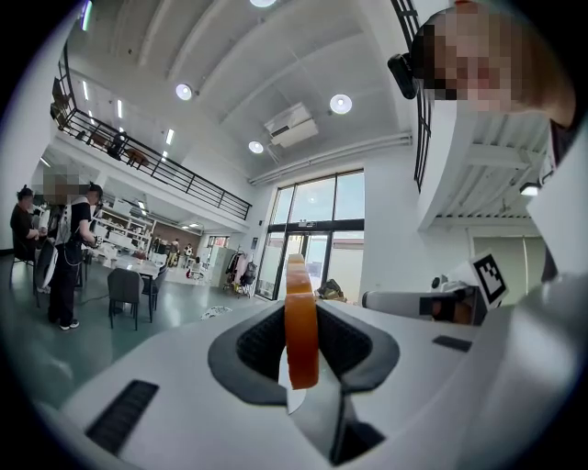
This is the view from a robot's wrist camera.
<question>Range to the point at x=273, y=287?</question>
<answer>roughly 443.9 centimetres</answer>
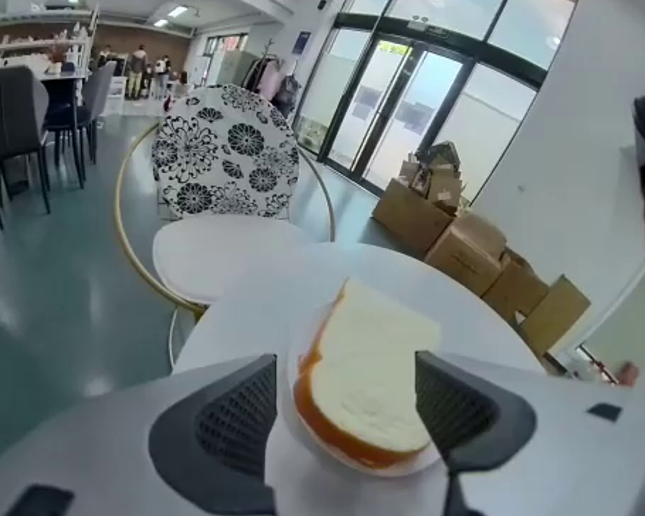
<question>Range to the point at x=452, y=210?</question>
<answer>roughly 195.0 centimetres</answer>
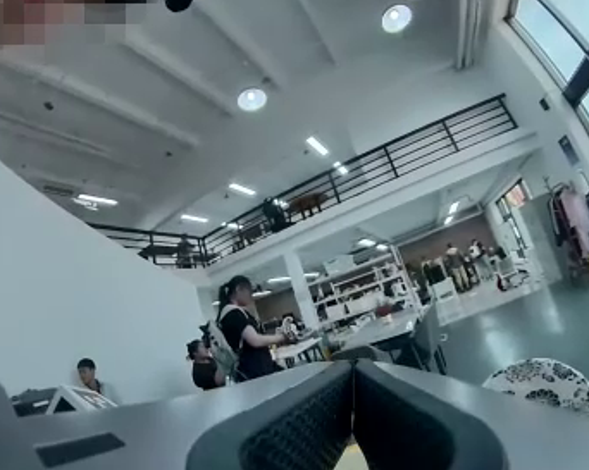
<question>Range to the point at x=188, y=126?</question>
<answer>roughly 632.8 centimetres</answer>
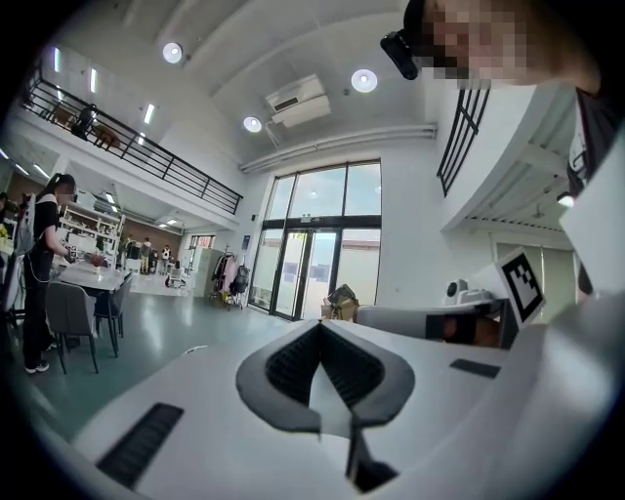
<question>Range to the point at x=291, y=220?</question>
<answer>roughly 415.9 centimetres</answer>
